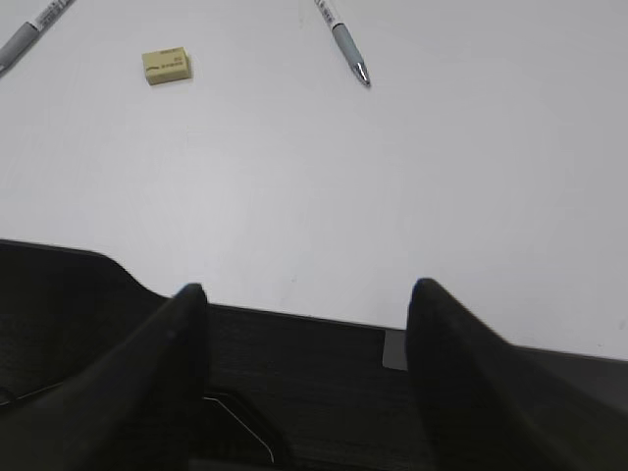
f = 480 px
Need depth of the pen at pixel <343, 40> from the camera. [cm] Tell me briefly.
The depth of the pen at pixel <343, 40> is 37.3 centimetres.
How far is the surface at <94, 95> from me, looking through this camera (cm)? Use a full sentence.
From the look of it, the surface at <94, 95> is 36.6 centimetres from the camera.
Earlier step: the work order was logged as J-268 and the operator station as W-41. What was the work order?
J-268
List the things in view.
Two pens, a small yellowish block, a white table, gripper fingers
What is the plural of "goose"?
Geese
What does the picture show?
A white tabletop with two pens and a small yellowish block on it, seen past dark, blurry gripper fingers.
Determine the distance from the surface at <230, 177> to the pen at pixel <343, 40>. [cm] Use a full sentence.
Measured in 3D, the distance from the surface at <230, 177> to the pen at pixel <343, 40> is 13.9 centimetres.
